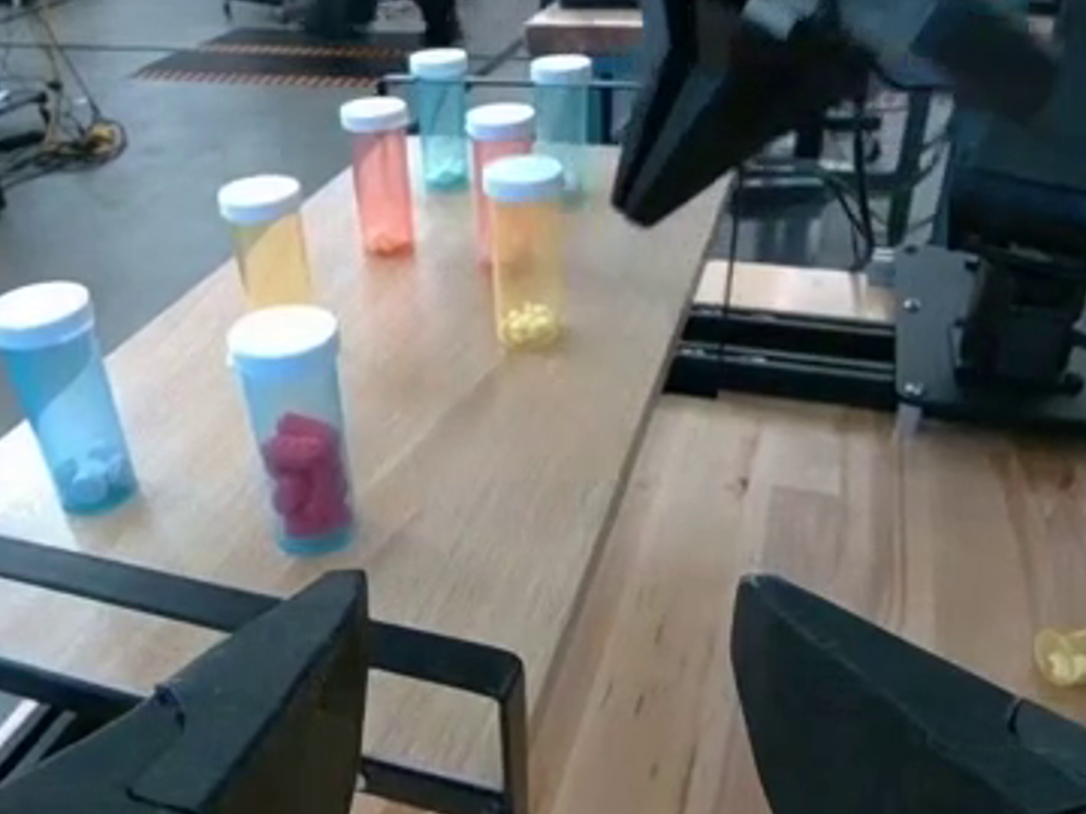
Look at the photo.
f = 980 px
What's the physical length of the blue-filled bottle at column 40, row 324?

Around 63 mm.

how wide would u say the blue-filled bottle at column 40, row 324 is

Around 23 mm.

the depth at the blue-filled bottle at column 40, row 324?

Around 243 mm.

